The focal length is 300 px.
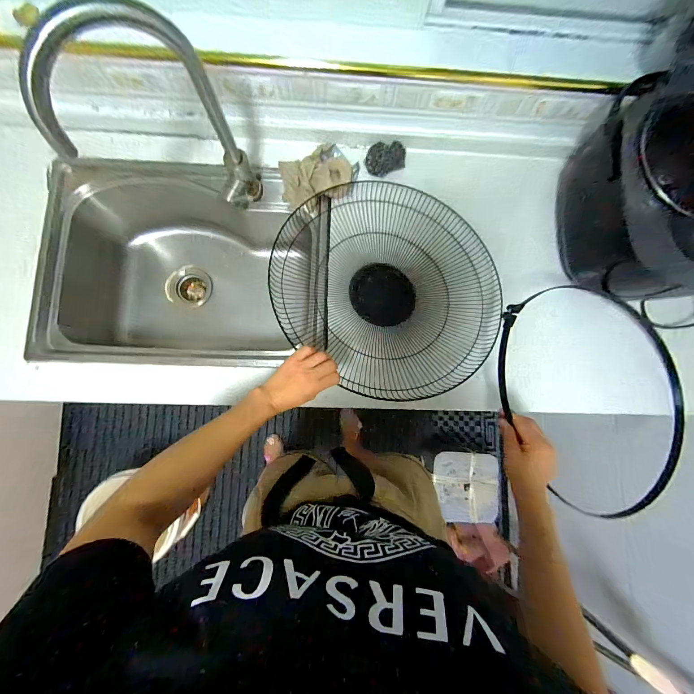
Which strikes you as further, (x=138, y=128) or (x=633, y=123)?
(x=138, y=128)

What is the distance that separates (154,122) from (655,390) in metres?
1.194

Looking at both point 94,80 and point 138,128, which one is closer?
point 94,80

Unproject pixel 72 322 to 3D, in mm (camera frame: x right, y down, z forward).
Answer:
(-587, -53, 650)

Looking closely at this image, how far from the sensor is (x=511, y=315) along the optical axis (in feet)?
1.668

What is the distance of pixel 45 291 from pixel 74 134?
0.325 m

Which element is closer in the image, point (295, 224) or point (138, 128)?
point (295, 224)

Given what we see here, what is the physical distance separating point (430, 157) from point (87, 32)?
22.89 inches

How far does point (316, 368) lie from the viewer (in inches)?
18.63

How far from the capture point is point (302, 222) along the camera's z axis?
584mm

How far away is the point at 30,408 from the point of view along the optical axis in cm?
100.7

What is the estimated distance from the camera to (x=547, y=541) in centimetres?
40.9

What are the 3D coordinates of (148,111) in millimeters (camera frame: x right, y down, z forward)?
(-401, -475, 614)

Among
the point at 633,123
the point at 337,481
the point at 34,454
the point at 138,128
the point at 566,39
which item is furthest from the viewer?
the point at 34,454

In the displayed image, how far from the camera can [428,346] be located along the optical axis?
0.598 metres

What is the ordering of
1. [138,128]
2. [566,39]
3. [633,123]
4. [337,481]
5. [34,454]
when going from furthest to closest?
1. [34,454]
2. [138,128]
3. [566,39]
4. [633,123]
5. [337,481]

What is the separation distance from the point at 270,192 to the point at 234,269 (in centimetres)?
21.9

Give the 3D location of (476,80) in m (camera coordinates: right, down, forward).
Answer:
(0.235, -0.484, 0.553)

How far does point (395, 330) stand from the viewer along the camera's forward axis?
617 millimetres

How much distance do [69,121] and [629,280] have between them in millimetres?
1099

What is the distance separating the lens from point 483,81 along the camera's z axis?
55.2 centimetres

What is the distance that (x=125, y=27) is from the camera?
0.337 m

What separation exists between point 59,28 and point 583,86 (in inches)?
30.21
